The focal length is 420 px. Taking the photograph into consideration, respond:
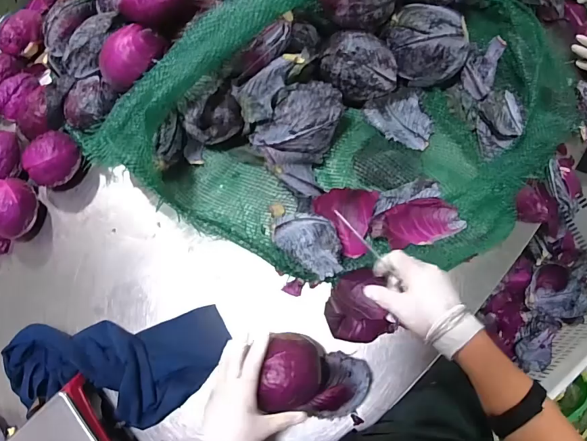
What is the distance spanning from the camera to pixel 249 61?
0.523 metres

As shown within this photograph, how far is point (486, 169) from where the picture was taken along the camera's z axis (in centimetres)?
58.2

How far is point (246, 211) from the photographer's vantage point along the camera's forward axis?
23.83 inches

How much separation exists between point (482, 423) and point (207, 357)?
406mm

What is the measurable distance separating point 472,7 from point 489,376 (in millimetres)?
680

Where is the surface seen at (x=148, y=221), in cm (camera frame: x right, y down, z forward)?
(-22.5, 0.1, 62.0)

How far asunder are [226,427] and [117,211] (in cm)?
39.5

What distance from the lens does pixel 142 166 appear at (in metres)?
0.518

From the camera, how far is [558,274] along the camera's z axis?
90.0 centimetres

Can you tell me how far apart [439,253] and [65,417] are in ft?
1.825

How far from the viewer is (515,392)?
34.4 centimetres

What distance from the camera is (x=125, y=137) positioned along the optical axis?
0.523 meters

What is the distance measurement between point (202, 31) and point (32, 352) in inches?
21.85

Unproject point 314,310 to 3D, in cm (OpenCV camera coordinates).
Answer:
(2.9, 12.3, 56.0)

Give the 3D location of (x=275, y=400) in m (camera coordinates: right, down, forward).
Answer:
(-0.019, 0.207, 0.449)

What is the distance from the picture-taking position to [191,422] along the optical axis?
20.75 inches

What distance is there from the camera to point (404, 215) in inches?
22.29

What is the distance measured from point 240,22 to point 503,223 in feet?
1.501
